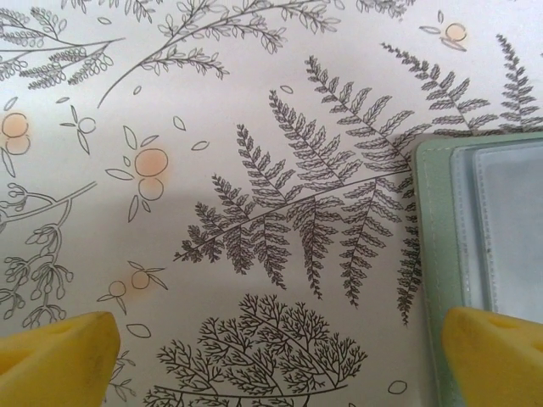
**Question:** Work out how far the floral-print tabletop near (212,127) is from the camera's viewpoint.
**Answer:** 0.125 metres or so.

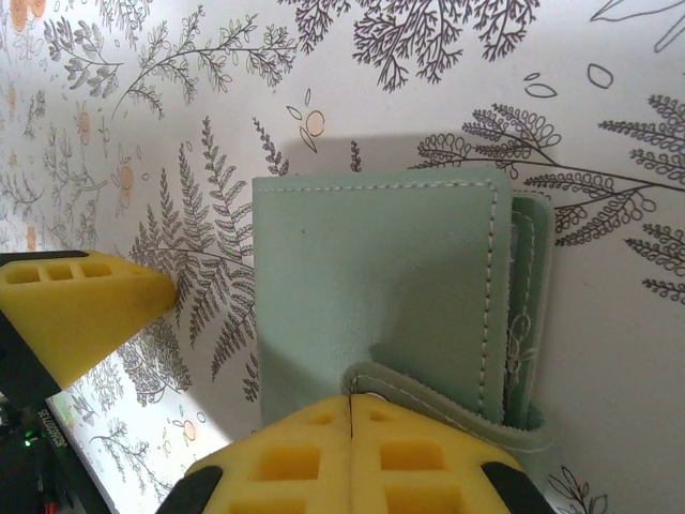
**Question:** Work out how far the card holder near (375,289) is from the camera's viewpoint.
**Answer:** 0.091 metres or so.

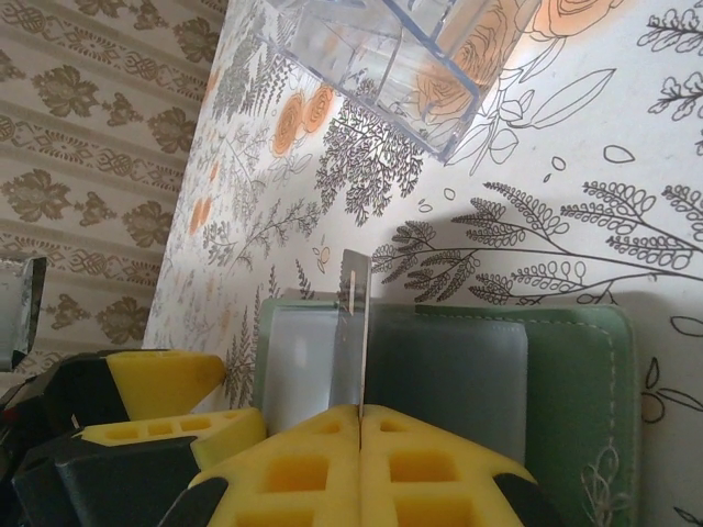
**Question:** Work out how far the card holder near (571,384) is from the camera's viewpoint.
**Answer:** 0.080 metres or so.

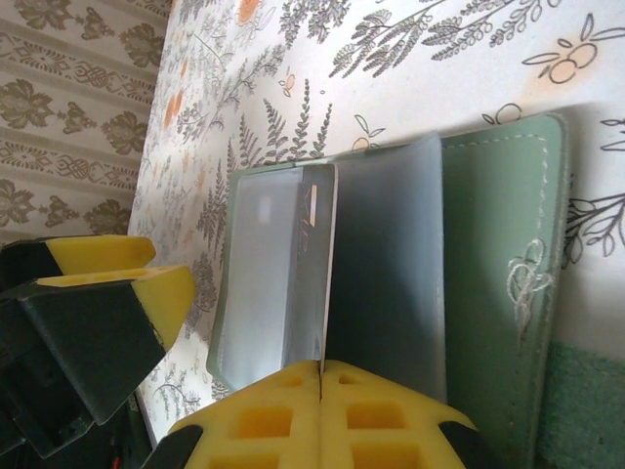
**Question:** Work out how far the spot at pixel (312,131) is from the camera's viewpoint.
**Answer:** 0.158 metres or so.

